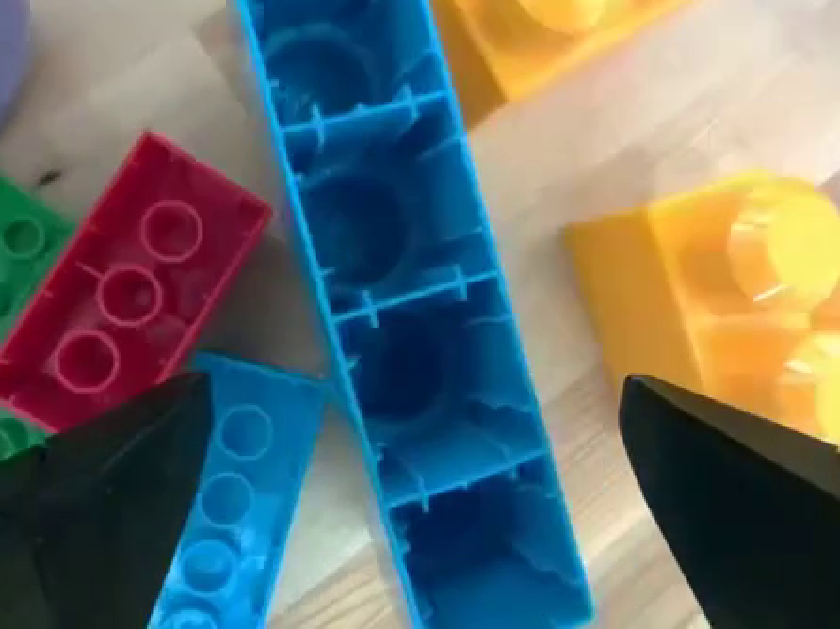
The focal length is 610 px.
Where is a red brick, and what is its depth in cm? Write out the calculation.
Pixel: (127, 281)
Edges: (41, 427), (216, 170)
Apparent span = √((216 - 41)² + (427 - 170)²) = 311 px
Actual span ≈ 6.4 cm
Distance from the camera = focal length × actual span / apparent span = 610 × 6.4 / 311 = 12.6 cm
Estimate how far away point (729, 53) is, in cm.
18.2
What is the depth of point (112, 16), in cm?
15.2
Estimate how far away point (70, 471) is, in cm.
6.7
